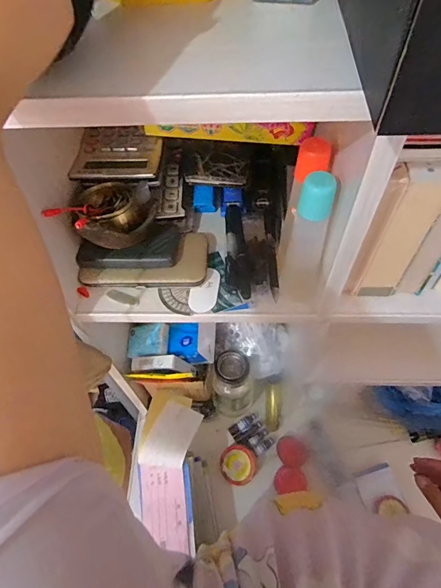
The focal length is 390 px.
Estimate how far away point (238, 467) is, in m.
0.764
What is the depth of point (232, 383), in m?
0.750
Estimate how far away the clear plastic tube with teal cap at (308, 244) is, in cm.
39.8
